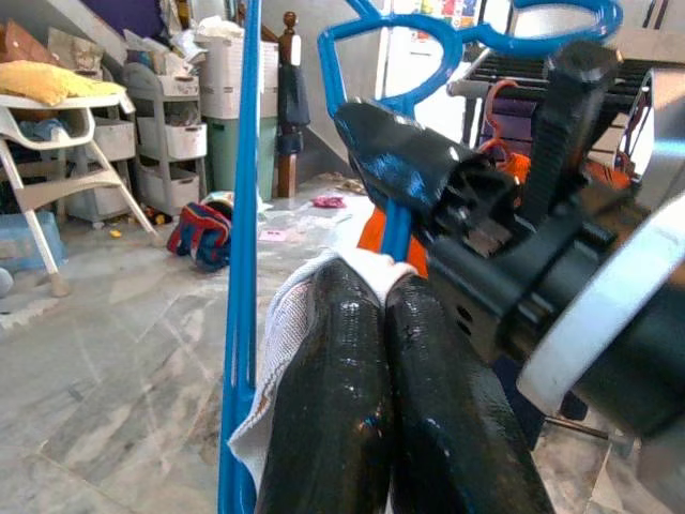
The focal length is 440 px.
In the real scene, point (443, 228) and point (42, 398) are separated by 1343 mm, point to point.
The estimated distance from point (620, 291) to the cloth at (285, 321) is 73 mm.
Looking through the camera, the cloth at (285, 321) is about 98 mm away.
Between point (42, 398) and point (359, 251), the one lying at greater depth is point (42, 398).
Of the pair point (443, 228) and point (620, 291), the one farther out is point (443, 228).
Point (396, 389) sits 63 mm from the camera.
